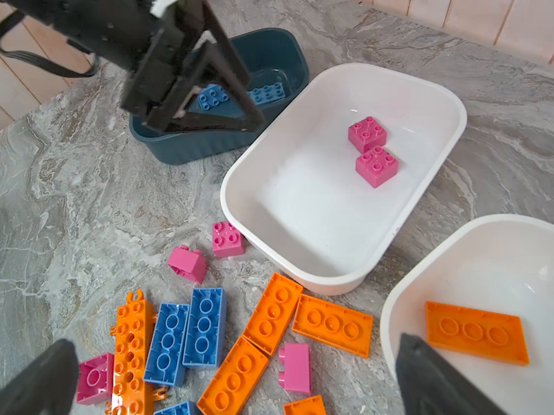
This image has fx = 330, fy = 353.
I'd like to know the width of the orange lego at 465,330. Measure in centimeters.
3.3 cm

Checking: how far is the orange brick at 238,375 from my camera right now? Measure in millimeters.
282 mm

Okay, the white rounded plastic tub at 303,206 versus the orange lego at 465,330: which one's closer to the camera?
the orange lego

